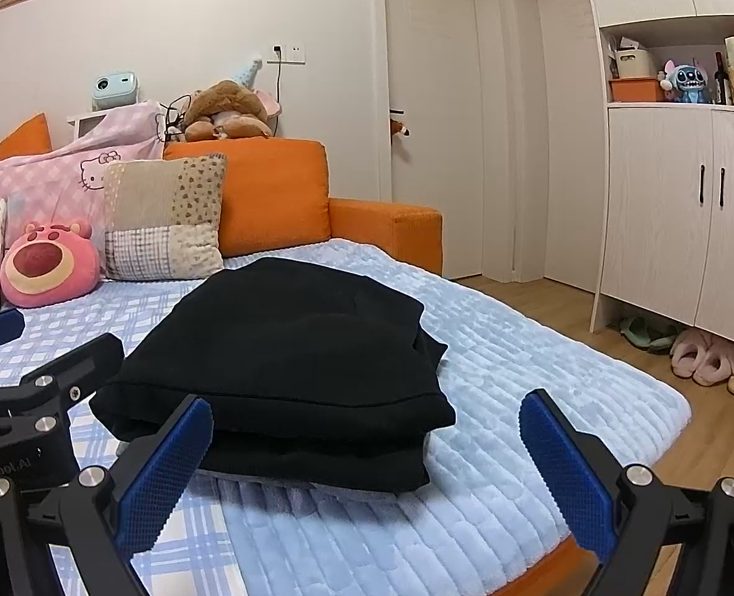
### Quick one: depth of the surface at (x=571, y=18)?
1.5 m

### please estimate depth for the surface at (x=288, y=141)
1.2 m

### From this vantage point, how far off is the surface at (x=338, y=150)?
1.6 m

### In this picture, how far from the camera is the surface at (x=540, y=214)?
2.2 m

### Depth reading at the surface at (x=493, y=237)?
2.2 m

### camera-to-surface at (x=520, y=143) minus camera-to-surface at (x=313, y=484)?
1.7 m

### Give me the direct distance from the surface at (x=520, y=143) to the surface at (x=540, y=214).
0.5 m

